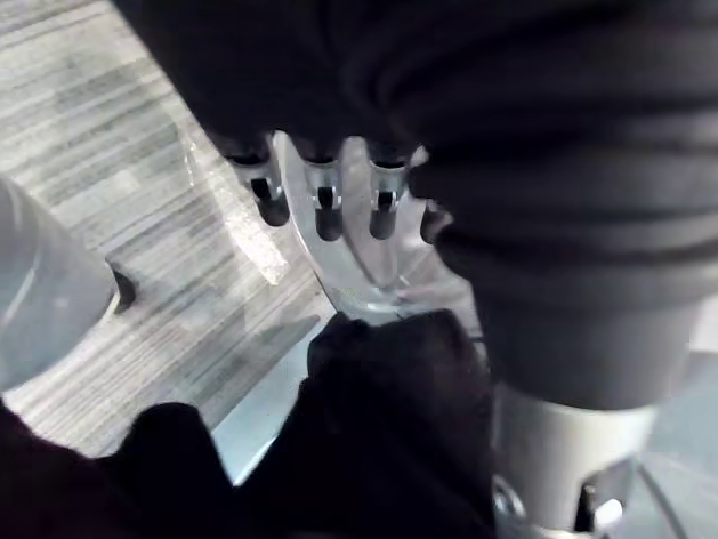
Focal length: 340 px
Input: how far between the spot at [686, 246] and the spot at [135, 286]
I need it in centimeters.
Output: Roughly 63.5cm in a straight line.
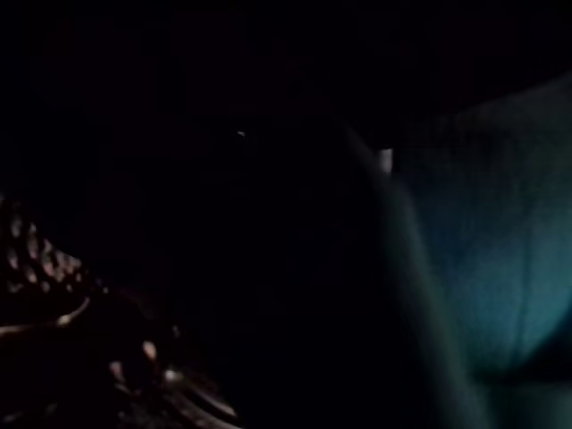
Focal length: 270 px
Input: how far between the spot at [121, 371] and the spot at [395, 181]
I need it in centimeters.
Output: Roughly 11.2cm in a straight line.
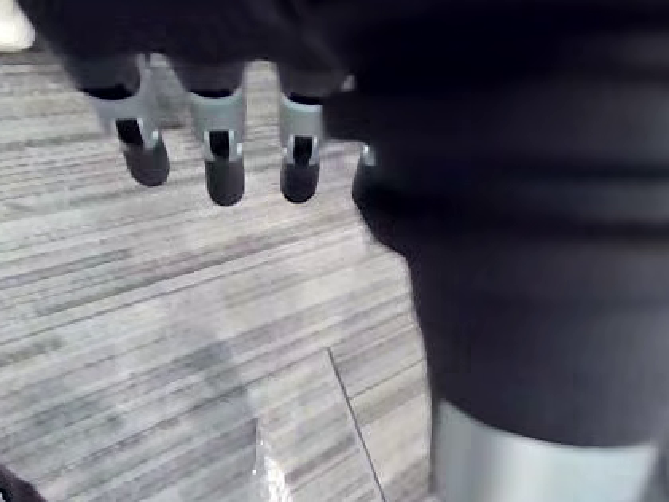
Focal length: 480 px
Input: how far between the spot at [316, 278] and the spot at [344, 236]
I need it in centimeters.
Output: Roughly 7.8cm in a straight line.
